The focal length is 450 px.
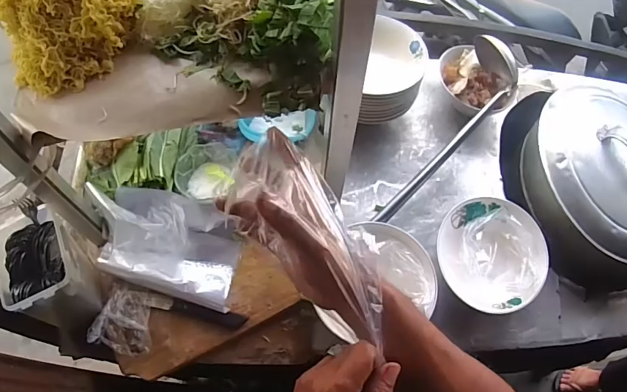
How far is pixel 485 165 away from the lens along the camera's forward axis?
75.8 centimetres

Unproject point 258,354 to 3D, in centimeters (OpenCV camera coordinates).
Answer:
(-7.5, 22.4, 60.9)

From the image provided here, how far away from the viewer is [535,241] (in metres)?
0.613

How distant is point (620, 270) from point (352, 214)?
0.500 metres

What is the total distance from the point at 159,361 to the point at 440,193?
1.701 ft

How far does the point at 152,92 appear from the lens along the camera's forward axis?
0.440 meters

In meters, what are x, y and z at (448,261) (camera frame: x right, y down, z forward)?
(0.194, 0.089, 0.621)

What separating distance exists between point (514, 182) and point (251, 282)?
0.483m

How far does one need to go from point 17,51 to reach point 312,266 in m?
0.412

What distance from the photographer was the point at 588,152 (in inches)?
25.46

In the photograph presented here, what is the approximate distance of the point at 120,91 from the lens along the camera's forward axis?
44.4 centimetres

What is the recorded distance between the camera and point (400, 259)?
626 millimetres

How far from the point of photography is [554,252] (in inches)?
25.75

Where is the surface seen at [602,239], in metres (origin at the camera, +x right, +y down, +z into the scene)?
(0.452, 0.053, 0.595)

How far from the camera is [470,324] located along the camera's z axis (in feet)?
2.024

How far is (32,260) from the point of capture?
0.481m
